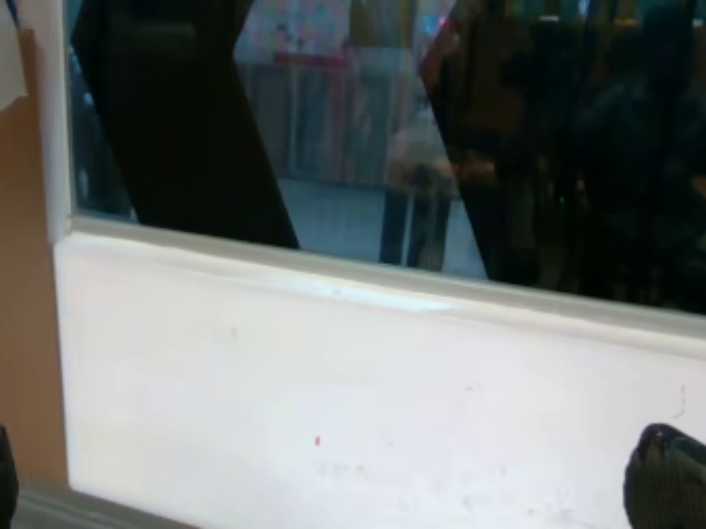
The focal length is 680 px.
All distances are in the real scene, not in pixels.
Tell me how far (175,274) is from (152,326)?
3.08 inches

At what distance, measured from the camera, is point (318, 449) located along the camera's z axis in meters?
0.798

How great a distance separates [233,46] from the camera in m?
0.713

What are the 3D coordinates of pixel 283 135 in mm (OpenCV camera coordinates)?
(-77, -141, 729)

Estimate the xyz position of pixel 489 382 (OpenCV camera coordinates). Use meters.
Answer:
(0.140, 0.122, 0.718)

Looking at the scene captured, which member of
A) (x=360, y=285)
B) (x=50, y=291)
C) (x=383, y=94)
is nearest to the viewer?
(x=383, y=94)

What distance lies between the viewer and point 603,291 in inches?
27.26

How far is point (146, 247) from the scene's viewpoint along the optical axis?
2.595 ft

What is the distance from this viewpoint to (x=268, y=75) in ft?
2.339

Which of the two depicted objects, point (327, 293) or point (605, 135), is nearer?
point (605, 135)

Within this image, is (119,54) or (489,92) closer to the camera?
(489,92)

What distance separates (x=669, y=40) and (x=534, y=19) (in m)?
0.119

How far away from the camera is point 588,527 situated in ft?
2.428

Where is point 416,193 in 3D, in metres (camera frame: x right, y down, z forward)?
(0.065, -0.075, 0.711)

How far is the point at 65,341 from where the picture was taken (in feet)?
2.787

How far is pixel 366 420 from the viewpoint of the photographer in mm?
769

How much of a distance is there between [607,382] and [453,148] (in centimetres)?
27.7

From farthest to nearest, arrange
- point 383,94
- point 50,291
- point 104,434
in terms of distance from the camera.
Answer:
point 104,434, point 50,291, point 383,94

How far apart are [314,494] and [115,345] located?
0.996ft

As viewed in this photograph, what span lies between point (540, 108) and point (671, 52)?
12.1cm

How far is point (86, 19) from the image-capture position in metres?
0.747

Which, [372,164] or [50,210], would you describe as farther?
[50,210]

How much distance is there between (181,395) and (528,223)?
45.7 cm
